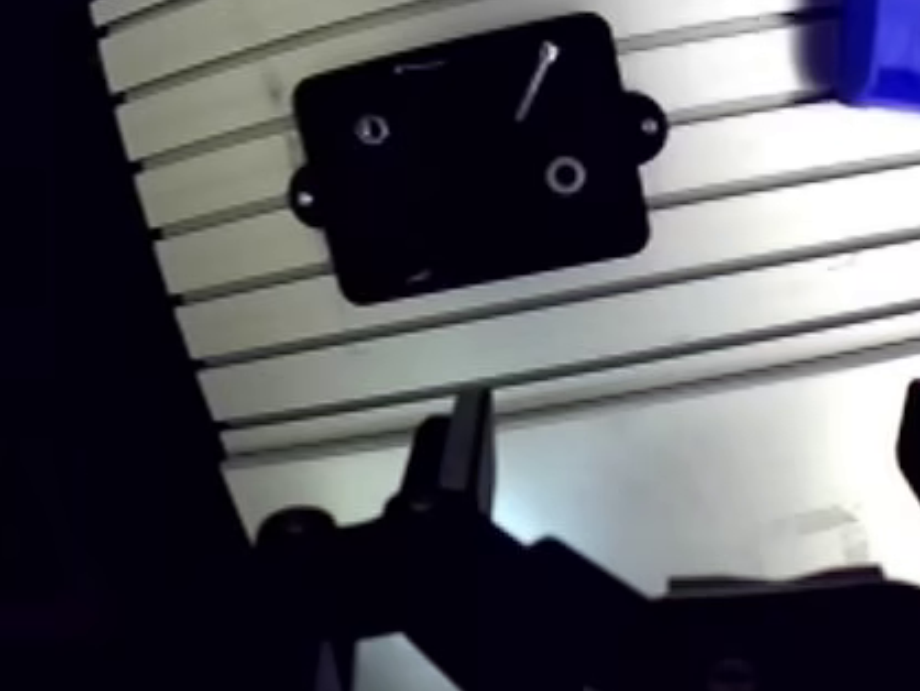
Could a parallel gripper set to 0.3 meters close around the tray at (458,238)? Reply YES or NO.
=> YES
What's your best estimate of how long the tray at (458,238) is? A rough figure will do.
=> I'd put the tray at (458,238) at 24 centimeters.
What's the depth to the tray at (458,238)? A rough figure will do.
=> About 52 centimeters.
